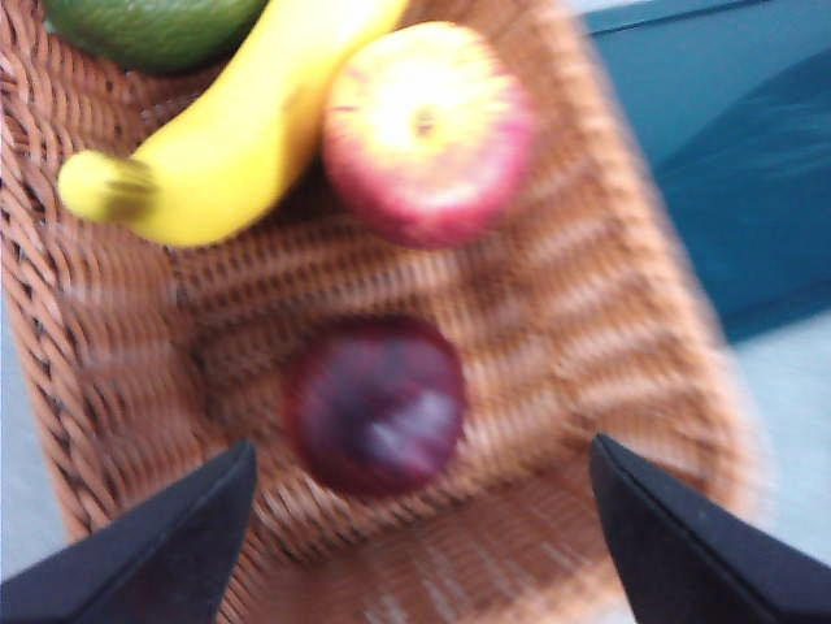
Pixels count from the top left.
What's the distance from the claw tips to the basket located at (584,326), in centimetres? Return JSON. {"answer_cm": 11.6}
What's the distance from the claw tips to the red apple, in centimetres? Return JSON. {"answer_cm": 10.4}
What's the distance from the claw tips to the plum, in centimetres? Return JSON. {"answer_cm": 4.7}
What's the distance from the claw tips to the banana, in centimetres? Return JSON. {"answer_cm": 12.0}
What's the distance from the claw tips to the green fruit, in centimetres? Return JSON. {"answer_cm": 17.6}
